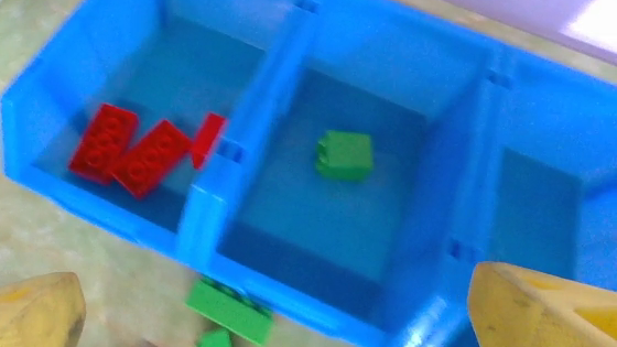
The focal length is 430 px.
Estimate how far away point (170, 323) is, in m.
0.324
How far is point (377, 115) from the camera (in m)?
0.416
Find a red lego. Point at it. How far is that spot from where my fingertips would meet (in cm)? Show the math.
Where the fingertips would meet: pixel (275, 288), depth ~ 9.3 cm
Red lego: pixel (143, 166), depth ~ 35.1 cm
Forward = object depth - fingertip depth = 35.1 - 9.3 = 25.8 cm
Right of the fingertips ~ -10.3 cm
Down from the fingertips ~ 0.1 cm
Straight-line distance = sqrt(forward**2 + right**2 + down**2) = sqrt(25.8**2 + (-10.3)**2 + 0.1**2) = 27.8 cm
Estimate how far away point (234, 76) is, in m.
0.424
